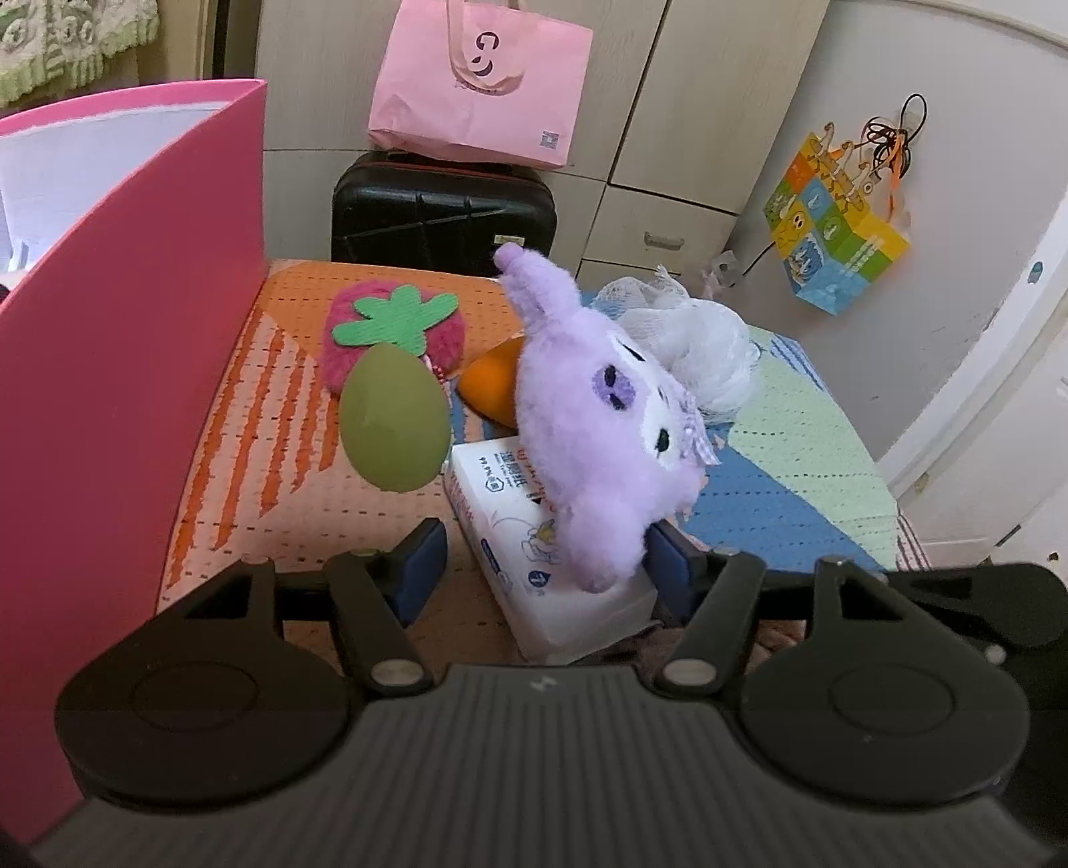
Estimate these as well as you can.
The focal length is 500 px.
If a horizontal line swept down the image from its top edge, which would it touch first, the purple plush near (613, 438) or the white tissue pack near (558, 622)?
1) the white tissue pack
2) the purple plush
-> 2)
After rotating the image 180 degrees, would the purple plush near (613, 438) be shown higher than the white tissue pack near (558, 622)?
1) no
2) yes
-> 1)
